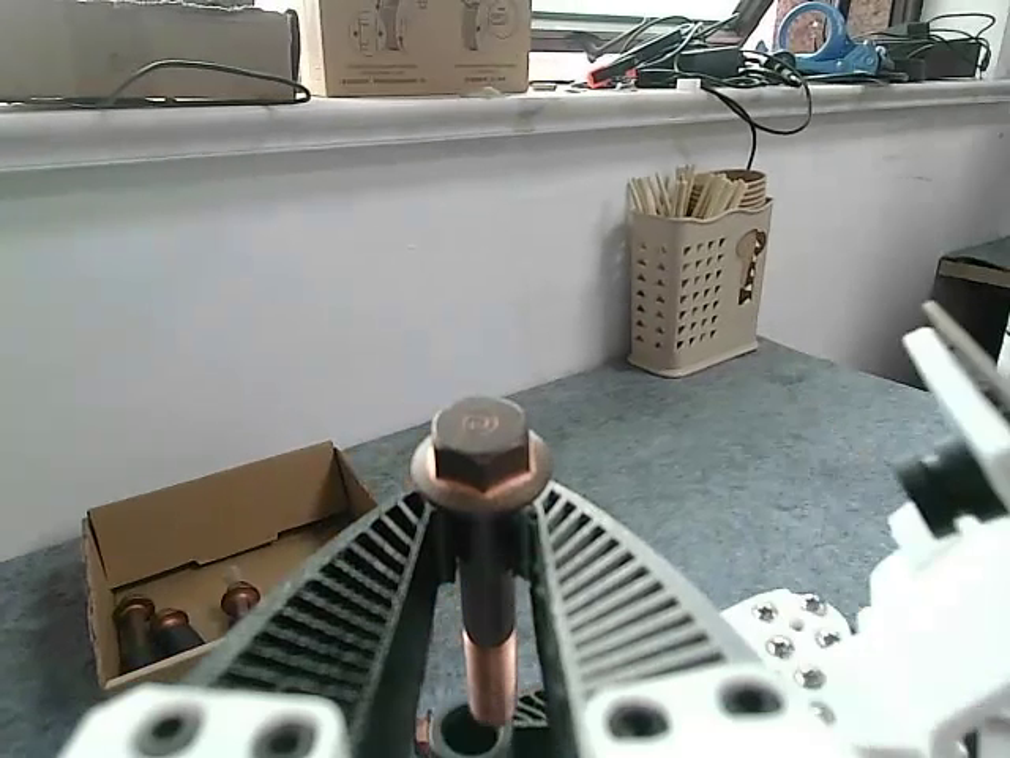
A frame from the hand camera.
Would placing the bolt seen at 478,435 require more free space than placing the perforated beige holder seen at 696,269?
Answer:
no
Is it false that the perforated beige holder seen at 696,269 is smaller than the bolt seen at 478,435 in real life?
Answer:
yes
